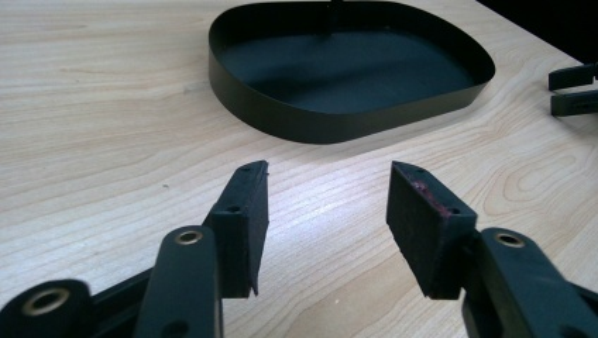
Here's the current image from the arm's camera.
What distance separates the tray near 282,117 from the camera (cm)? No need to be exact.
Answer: 20 cm
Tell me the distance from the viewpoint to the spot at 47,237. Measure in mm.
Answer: 141 mm
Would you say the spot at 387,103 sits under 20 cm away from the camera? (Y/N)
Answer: N
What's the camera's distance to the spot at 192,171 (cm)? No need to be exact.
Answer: 18 cm
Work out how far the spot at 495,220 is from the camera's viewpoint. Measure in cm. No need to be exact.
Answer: 21 cm
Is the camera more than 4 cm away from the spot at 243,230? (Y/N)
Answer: Y
